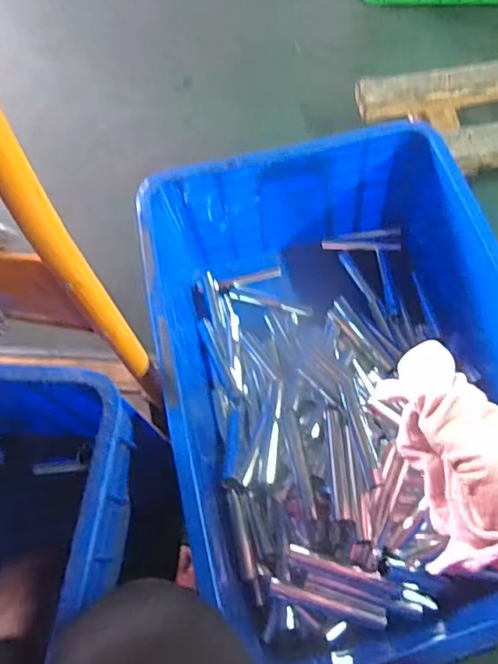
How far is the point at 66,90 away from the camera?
1.347m

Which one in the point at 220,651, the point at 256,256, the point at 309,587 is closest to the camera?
the point at 220,651

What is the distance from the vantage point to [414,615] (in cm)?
64.7

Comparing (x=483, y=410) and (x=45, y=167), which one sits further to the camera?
(x=45, y=167)

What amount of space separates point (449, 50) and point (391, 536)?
43.71 inches

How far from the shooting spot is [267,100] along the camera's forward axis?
1.221 m

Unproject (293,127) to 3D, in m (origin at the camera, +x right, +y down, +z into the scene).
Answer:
(0.101, -0.468, 1.179)

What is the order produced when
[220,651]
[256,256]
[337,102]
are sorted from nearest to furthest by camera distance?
[220,651]
[256,256]
[337,102]

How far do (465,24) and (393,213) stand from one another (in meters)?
0.751

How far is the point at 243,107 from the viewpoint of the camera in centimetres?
123.2

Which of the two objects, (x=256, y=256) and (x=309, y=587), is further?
(x=256, y=256)

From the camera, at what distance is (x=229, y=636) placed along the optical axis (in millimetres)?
469

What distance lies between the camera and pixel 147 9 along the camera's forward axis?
143.3 cm

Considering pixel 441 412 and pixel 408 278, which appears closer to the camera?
pixel 441 412

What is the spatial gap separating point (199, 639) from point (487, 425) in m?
0.277

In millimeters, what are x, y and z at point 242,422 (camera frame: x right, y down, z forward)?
(-5, 127, 804)

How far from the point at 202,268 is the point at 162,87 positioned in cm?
63.2

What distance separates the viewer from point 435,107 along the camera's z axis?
1.029m

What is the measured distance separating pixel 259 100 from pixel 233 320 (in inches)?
24.98

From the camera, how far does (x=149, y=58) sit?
4.465ft

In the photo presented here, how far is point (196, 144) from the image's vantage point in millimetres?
1213

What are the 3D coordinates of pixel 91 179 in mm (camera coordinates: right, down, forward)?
(-321, -321, 1136)

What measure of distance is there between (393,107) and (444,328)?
0.506m
